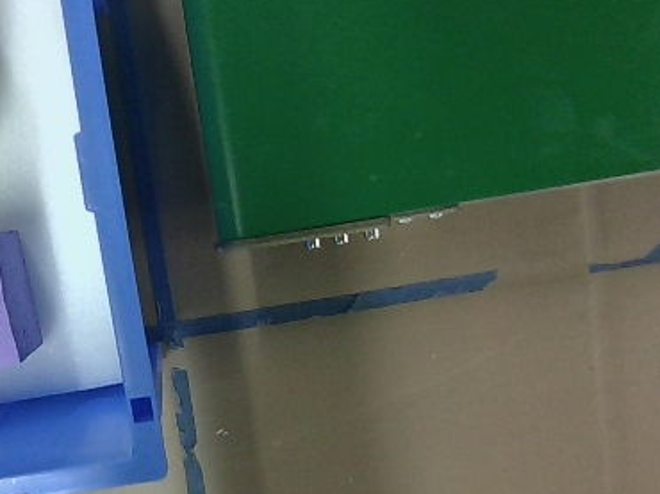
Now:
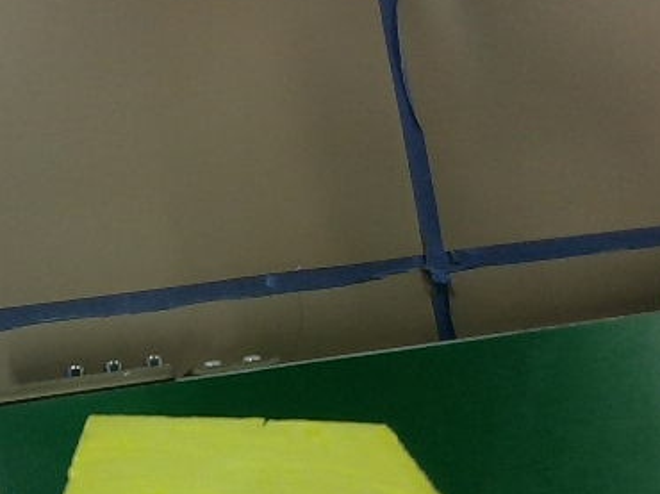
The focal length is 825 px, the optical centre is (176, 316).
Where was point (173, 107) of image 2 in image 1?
out of view
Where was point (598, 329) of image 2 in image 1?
out of view
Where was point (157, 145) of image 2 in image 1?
out of view
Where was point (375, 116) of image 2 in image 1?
out of view
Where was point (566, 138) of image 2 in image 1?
out of view
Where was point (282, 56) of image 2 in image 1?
out of view
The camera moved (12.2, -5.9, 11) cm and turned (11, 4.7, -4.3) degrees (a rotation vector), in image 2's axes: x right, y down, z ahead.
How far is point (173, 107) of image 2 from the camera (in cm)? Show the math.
Match in image 1: out of view, so can't triangulate
Depth ≈ 38.2 cm
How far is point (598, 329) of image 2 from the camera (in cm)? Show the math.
Match in image 1: out of view, so can't triangulate
Depth ≈ 30.4 cm
